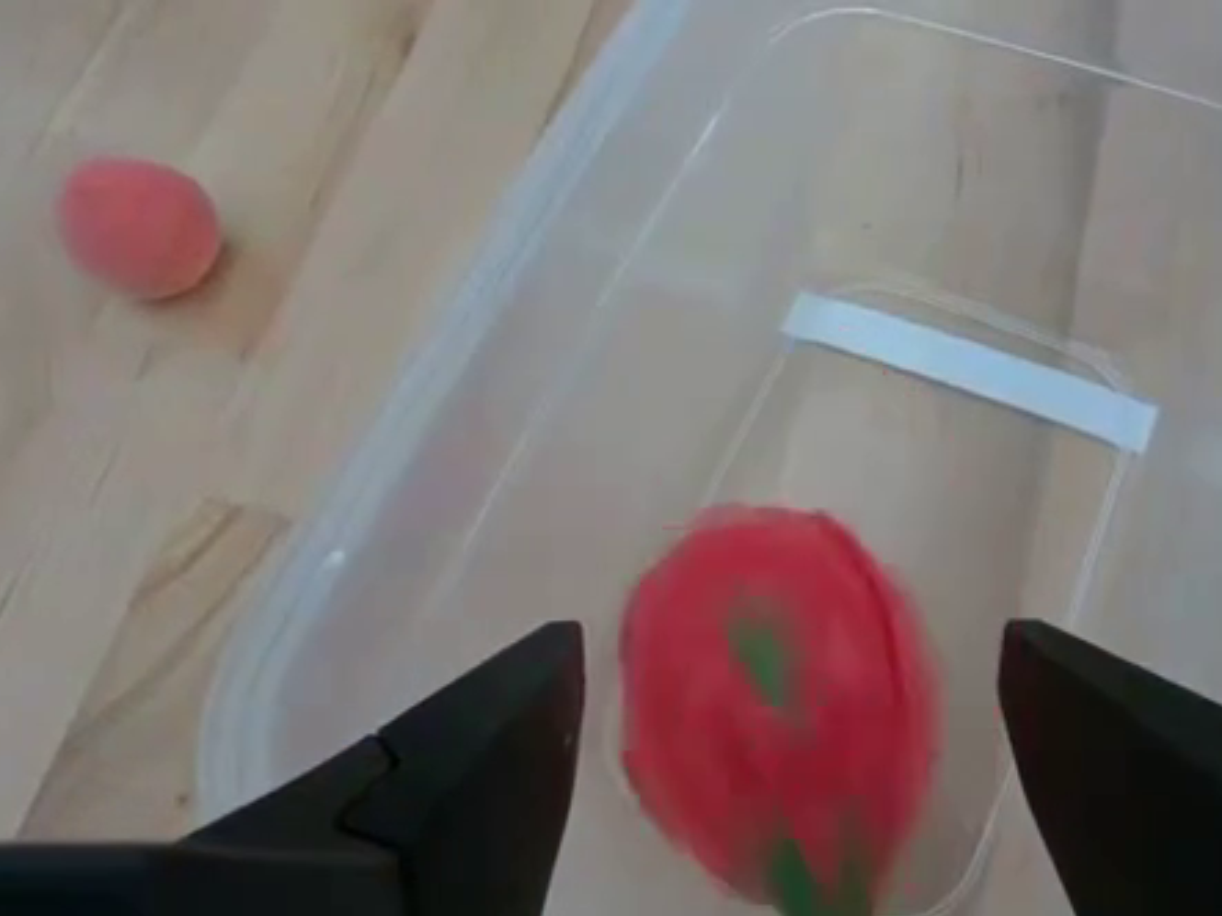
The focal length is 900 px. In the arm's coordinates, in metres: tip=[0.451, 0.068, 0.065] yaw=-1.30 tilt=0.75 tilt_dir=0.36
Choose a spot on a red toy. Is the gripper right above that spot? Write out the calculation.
Red toy: at (136, 216)
Spot straight below the gripper: (809, 736)
Error right in the image: about -0.150 m
Error up in the image: about 0.113 m
Image right, in the arm's axes = (cos(yaw), sin(yaw)) = (cos(-1.30), sin(-1.30)) = (0.267, -0.964)
Image up, in the arm's axes = (-sin(yaw), cos(yaw)) = (0.964, 0.267)
Move = error right * image right + error up * image up = -0.150 * (0.267, -0.964) + 0.113 * (0.964, 0.267) = (0.069, 0.175) m
New position = tip + move = (0.451, 0.068) + (0.069, 0.175) = (0.520, 0.243) m
Distance to move = sqrt(0.069^2 + 0.175^2) = 0.188 m
Lined up (within 0.02 m)? 0.188 >= 0.02, so no
